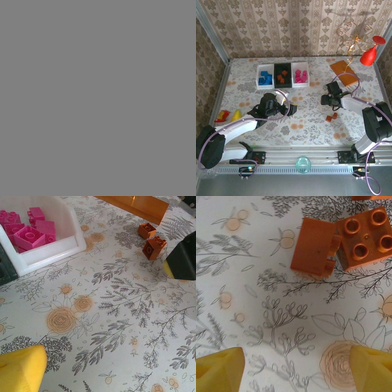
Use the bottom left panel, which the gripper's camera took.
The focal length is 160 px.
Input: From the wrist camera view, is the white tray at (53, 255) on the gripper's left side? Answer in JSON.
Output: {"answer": true}
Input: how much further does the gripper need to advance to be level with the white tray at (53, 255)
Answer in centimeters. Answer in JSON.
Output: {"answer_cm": 18.3}
